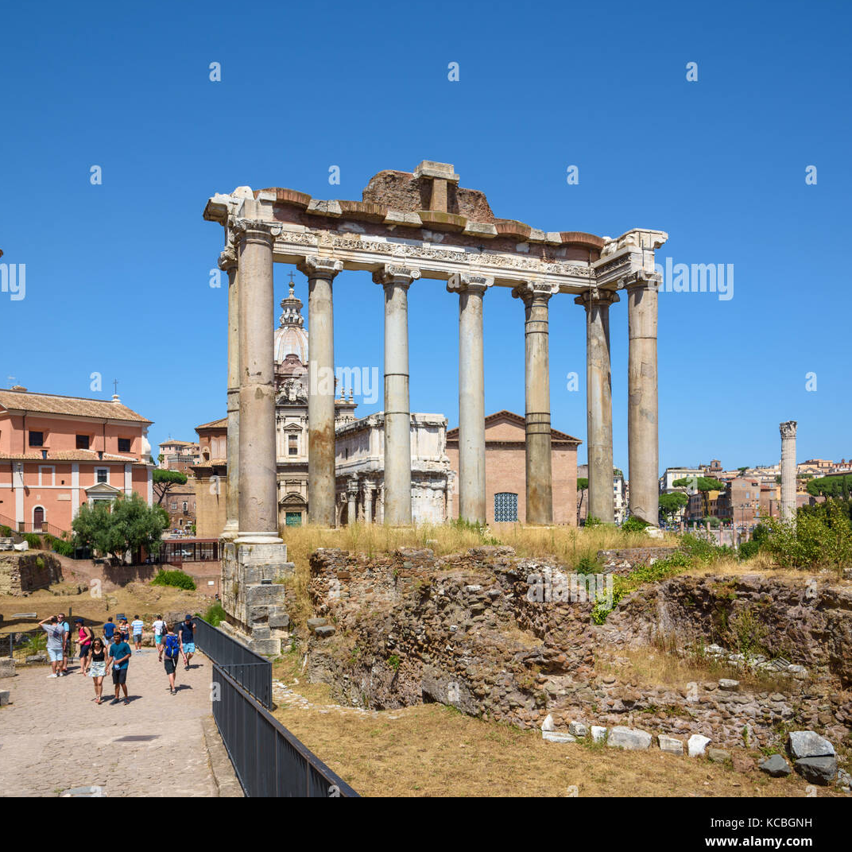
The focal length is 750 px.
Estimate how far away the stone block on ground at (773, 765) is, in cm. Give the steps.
Edge pixels: (759, 767), (790, 767)
Actual span: about 31.4 cm
Span in pixels = 790 - 759 = 31 px
Distance from the camera = focal length * actual span / span in pixels = 750 * 31.4 / 31 = 759.7 cm
